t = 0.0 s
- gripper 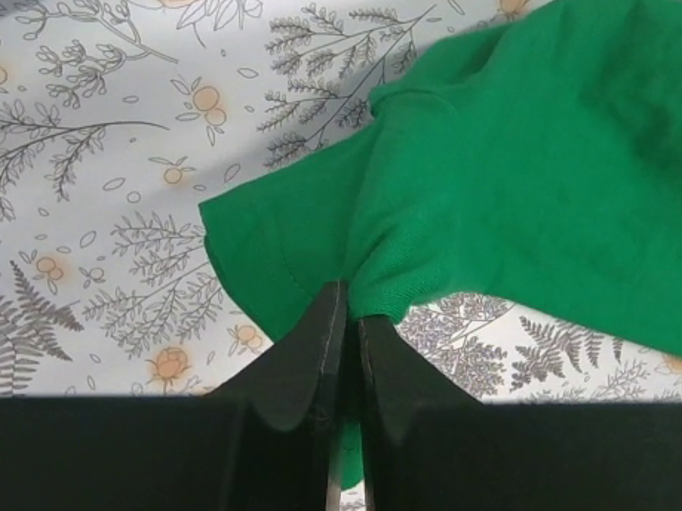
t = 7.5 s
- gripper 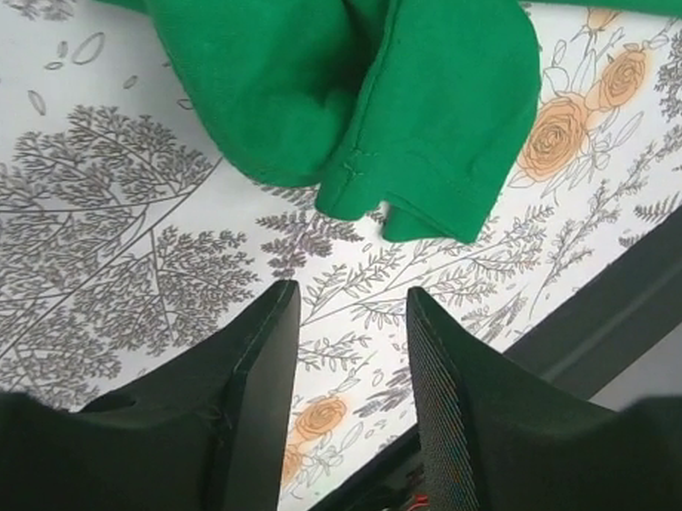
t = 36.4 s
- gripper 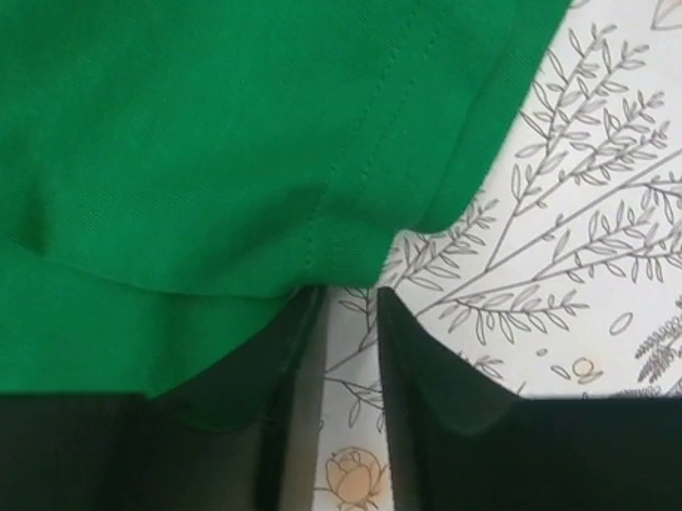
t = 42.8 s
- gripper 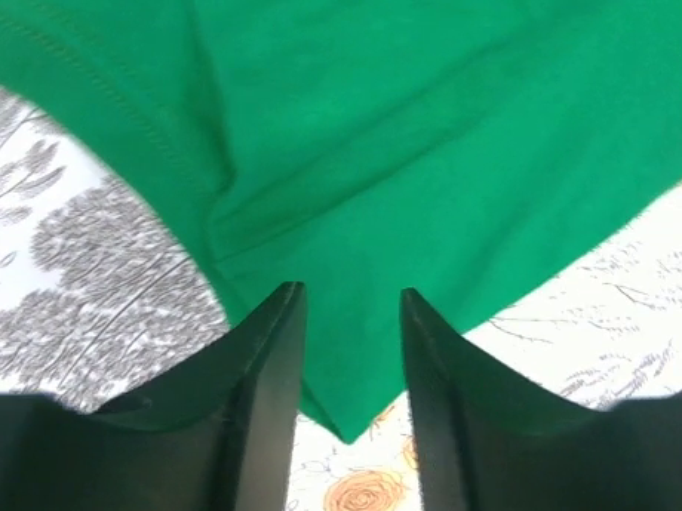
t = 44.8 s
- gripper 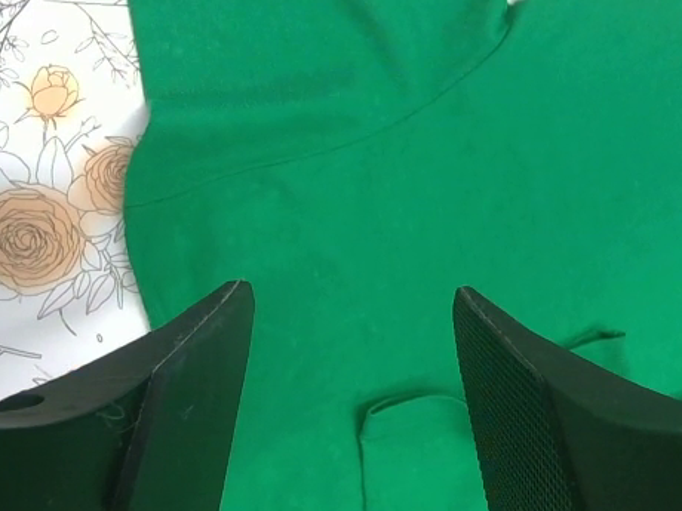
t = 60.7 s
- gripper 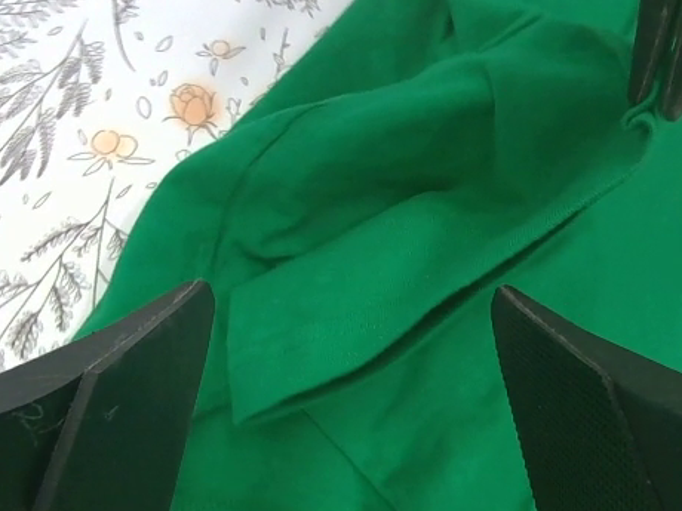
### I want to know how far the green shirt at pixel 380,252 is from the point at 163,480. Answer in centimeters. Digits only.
9.8

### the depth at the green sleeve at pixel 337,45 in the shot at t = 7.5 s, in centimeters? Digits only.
14.8

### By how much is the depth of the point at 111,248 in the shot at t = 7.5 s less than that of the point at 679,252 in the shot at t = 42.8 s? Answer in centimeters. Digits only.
4.8

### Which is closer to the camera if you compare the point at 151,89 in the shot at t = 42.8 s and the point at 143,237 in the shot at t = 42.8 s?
point at 151,89 in the shot at t = 42.8 s

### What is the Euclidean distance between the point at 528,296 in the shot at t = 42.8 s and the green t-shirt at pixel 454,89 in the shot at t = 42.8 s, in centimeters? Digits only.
9.9

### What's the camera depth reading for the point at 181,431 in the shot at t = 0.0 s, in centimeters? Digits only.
3.3

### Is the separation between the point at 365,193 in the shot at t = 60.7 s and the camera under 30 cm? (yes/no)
yes

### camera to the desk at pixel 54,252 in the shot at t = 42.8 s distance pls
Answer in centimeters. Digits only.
19.3

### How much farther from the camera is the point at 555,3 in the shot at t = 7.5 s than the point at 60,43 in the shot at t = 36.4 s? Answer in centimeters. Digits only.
8.8

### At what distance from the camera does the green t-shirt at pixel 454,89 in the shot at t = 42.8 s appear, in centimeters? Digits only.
18.3

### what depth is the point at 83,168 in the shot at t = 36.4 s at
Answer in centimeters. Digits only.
13.1

